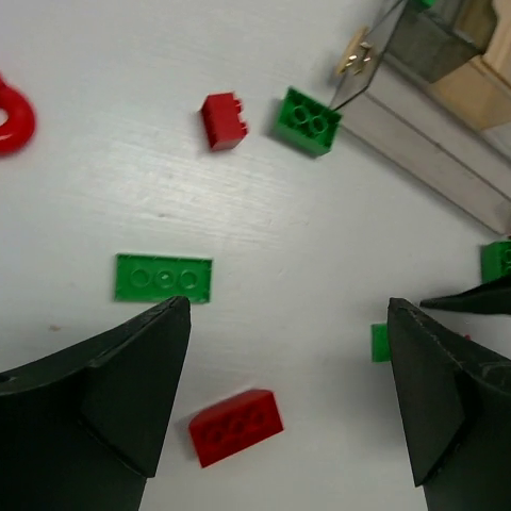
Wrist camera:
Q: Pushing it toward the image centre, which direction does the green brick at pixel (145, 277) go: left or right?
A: right
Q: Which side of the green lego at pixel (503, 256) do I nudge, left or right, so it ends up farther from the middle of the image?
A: left
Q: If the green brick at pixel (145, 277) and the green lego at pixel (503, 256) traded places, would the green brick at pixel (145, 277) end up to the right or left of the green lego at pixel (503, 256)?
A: right
